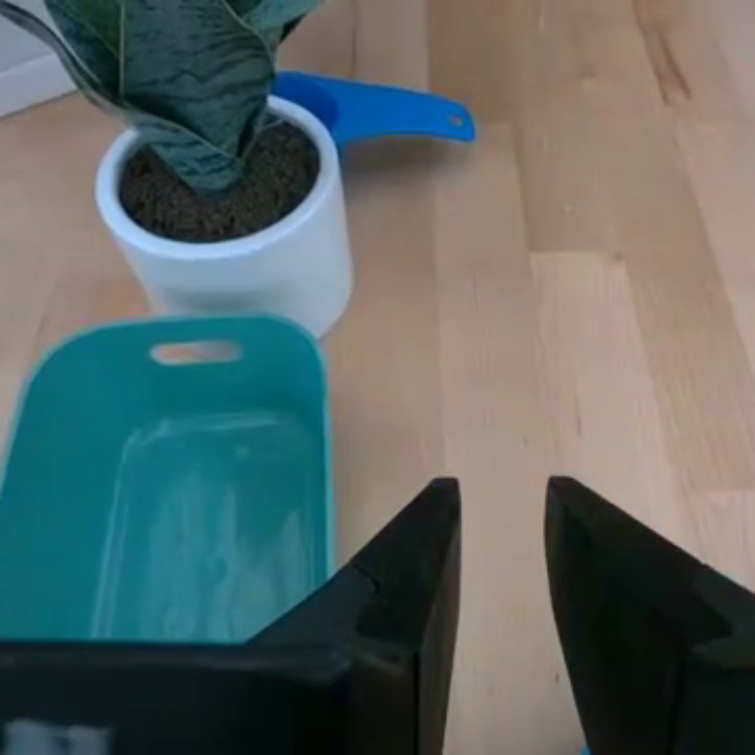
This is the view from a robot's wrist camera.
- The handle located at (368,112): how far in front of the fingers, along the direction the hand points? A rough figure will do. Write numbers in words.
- two hundred eighty-six millimetres
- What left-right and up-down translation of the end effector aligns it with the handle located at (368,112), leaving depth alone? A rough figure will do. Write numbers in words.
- left by forty-seven millimetres; up by sixty-nine millimetres
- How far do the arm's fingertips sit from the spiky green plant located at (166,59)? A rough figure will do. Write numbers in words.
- one hundred seventy millimetres
